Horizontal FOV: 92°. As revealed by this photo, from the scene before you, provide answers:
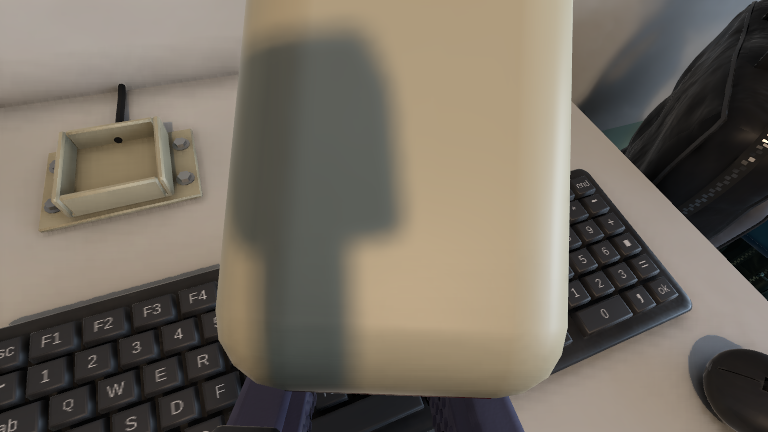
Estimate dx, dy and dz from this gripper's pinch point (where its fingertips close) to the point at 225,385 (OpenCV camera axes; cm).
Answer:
(-8.2, 7.3, 3.7)

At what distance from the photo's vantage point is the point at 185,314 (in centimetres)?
22.4

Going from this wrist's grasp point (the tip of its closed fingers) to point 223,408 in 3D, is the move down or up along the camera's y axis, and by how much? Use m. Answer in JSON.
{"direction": "down", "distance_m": 0.085}

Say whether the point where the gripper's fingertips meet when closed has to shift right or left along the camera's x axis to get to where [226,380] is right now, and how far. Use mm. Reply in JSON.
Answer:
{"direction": "left", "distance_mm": 82}

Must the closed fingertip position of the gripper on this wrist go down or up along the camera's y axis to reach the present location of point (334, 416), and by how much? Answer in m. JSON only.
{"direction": "down", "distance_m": 0.089}

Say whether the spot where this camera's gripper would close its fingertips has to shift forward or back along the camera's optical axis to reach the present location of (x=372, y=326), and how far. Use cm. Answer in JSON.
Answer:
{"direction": "back", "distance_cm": 11.7}

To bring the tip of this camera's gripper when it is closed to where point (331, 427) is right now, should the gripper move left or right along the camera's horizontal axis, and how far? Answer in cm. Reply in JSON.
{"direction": "left", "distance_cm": 2.3}

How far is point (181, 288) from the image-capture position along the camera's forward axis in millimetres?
235

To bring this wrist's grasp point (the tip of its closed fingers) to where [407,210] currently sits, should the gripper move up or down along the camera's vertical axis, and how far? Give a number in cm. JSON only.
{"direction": "up", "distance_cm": 2.0}

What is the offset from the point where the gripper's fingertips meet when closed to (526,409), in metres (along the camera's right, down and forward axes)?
(0.093, 0.100, 0.064)

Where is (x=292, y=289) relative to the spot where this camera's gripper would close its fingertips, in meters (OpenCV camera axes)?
(-0.007, -0.009, -0.118)

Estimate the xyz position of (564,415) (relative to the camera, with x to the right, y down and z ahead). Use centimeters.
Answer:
(11.1, 12.3, 23.1)

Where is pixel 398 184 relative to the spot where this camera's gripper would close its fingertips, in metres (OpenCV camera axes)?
(0.007, -0.023, -0.115)

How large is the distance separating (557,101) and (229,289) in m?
0.06

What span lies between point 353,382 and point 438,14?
0.05m

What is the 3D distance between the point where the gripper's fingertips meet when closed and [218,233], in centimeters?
16.6

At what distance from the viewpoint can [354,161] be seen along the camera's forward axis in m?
0.05

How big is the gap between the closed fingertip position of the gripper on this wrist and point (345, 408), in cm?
9.5

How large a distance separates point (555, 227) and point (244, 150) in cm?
4.6

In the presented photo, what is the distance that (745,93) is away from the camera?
1.089ft
